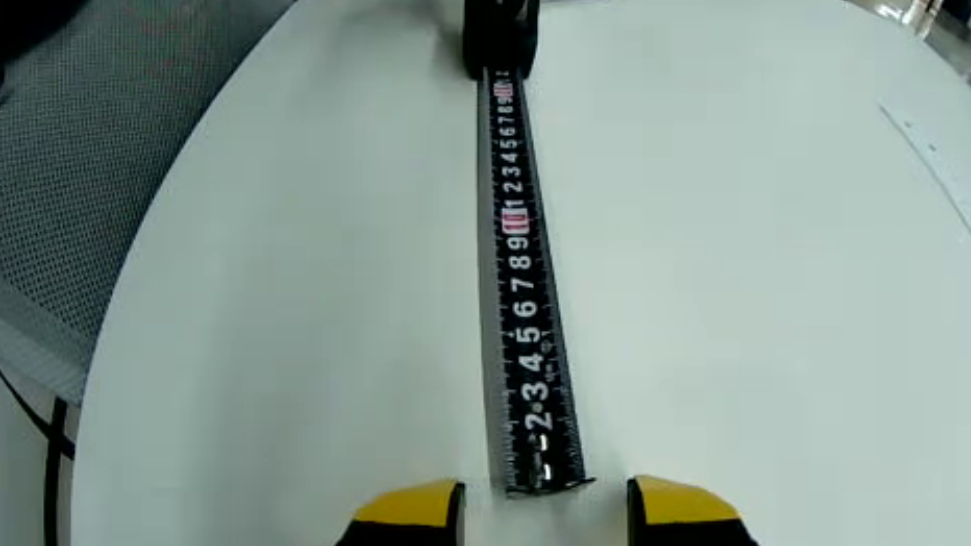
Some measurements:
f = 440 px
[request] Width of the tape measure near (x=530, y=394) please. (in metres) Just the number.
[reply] 0.026
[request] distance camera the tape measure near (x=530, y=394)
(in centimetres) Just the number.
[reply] 13.2
